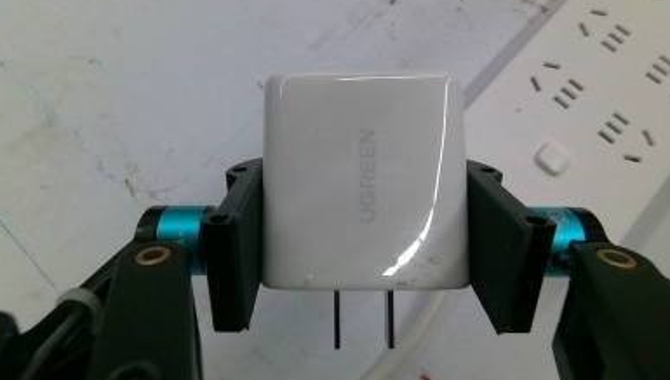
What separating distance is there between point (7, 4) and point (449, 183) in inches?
10.92

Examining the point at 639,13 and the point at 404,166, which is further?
the point at 639,13

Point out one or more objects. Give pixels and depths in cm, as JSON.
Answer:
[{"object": "strip", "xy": [618, 86], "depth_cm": 18.2}, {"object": "charger", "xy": [362, 180], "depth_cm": 9.0}]

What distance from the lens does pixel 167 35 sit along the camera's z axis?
0.21m

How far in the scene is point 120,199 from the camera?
0.19m

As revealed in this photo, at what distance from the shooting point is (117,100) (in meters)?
0.20

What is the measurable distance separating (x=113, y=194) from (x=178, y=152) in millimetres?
39

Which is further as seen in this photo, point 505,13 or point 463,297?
point 505,13

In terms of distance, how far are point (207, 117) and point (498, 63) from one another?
6.56 inches

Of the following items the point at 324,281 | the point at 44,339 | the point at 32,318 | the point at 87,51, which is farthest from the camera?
the point at 87,51

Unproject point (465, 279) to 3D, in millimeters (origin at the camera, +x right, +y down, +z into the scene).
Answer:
(31, 21, 92)

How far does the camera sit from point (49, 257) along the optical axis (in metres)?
0.18

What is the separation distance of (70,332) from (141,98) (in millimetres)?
173

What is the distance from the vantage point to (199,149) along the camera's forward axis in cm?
19.9

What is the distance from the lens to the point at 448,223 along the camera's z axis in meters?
0.09

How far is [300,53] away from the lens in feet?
0.70

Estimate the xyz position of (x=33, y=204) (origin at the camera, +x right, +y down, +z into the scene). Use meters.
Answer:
(-0.155, 0.008, 0.189)

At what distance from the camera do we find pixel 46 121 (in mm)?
200
